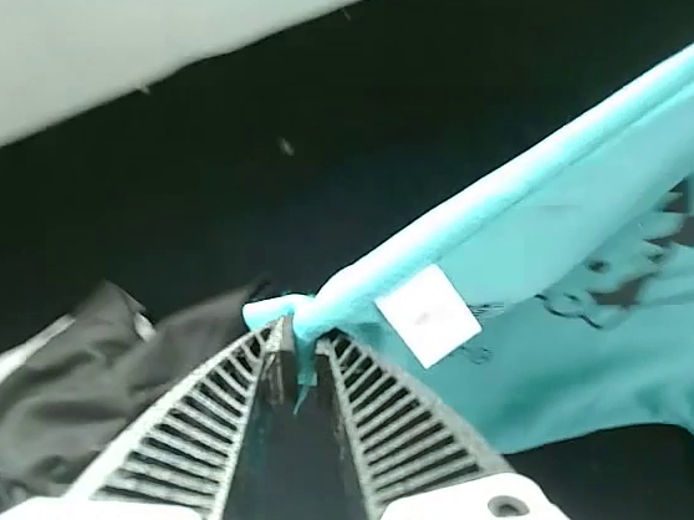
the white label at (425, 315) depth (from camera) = 12.9 cm
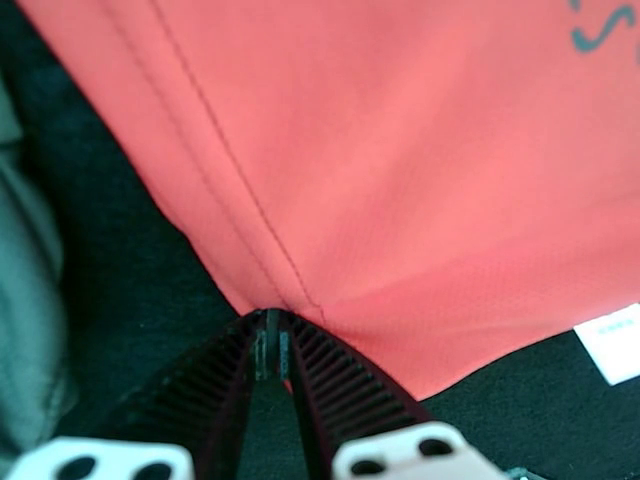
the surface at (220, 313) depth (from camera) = 13.0 cm
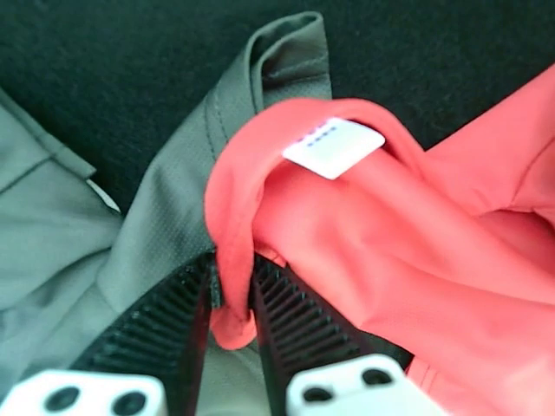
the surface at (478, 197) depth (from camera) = 14.7 cm
